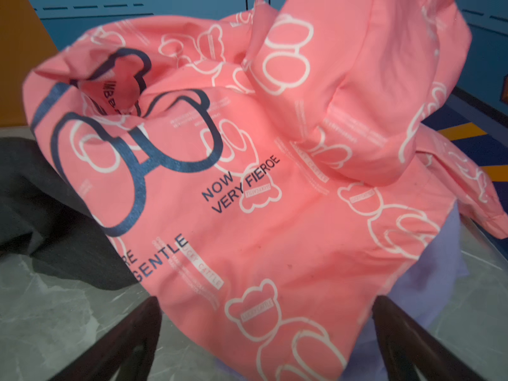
<question>how far left or right do the fingers have to go to be in line with the bright pink printed garment seen at column 232, row 138
[1] right: 2.2 centimeters [2] left: 2.2 centimeters</question>
<answer>2</answer>
<question>Q: in the gripper frame, how should the end effector translate to align with the black garment seen at column 29, row 215?
[1] left: 16.6 centimeters and up: 0.1 centimeters [2] right: 16.6 centimeters and up: 0.1 centimeters</question>
<answer>1</answer>
<question>Say whether the plain lilac soft cloth seen at column 420, row 292 is less than 5 centimeters from the pincer tips.
[1] No [2] Yes</question>
<answer>1</answer>
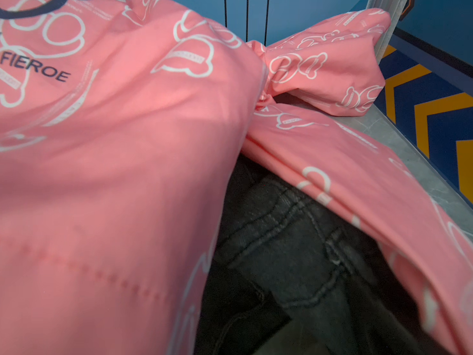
<question>how far left or right do the fingers have to go to be in line with the pink printed garment seen at column 322, row 64
[1] left: 9.5 centimeters [2] right: 9.5 centimeters</question>
<answer>2</answer>
